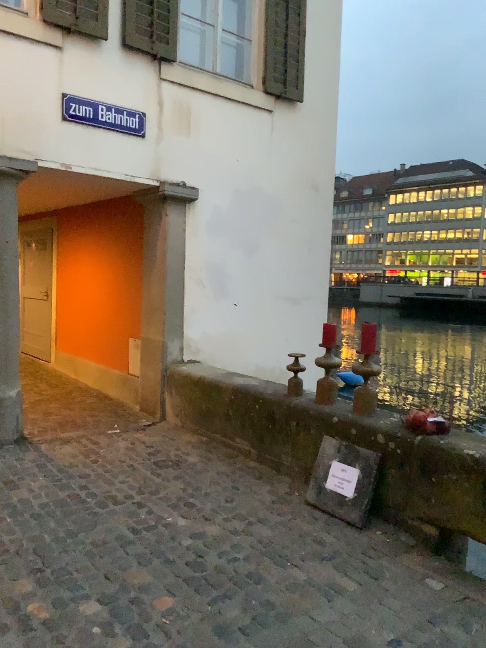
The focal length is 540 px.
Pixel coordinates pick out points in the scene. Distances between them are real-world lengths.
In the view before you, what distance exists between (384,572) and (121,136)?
3.90 meters

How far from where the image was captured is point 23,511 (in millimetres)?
3109

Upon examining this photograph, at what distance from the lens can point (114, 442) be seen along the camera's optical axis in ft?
14.6

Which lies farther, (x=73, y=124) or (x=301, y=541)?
(x=73, y=124)

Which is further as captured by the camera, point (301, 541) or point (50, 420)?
point (50, 420)

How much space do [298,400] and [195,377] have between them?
1226mm

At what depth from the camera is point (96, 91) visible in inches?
178

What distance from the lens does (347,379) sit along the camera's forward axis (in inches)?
145

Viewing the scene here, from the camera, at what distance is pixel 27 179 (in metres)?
4.19

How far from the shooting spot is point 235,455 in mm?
4320

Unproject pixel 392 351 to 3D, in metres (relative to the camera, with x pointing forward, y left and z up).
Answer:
(3.50, -0.98, -0.23)

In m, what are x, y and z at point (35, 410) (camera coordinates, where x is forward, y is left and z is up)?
(4.69, 1.80, -0.81)

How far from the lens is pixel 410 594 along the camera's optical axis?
254 centimetres

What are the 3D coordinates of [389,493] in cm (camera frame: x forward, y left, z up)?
(322, -89, -106)

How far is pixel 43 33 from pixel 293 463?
3822mm

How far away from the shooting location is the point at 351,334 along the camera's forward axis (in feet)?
12.0

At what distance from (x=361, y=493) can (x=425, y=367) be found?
2.90ft

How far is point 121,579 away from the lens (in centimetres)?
248

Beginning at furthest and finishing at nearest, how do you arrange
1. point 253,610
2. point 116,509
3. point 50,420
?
point 50,420, point 116,509, point 253,610

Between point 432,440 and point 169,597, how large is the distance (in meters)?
1.67

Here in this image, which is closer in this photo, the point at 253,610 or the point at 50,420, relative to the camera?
the point at 253,610

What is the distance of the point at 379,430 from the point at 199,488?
1259 millimetres

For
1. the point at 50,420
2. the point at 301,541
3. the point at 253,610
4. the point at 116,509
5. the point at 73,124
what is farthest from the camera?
the point at 50,420
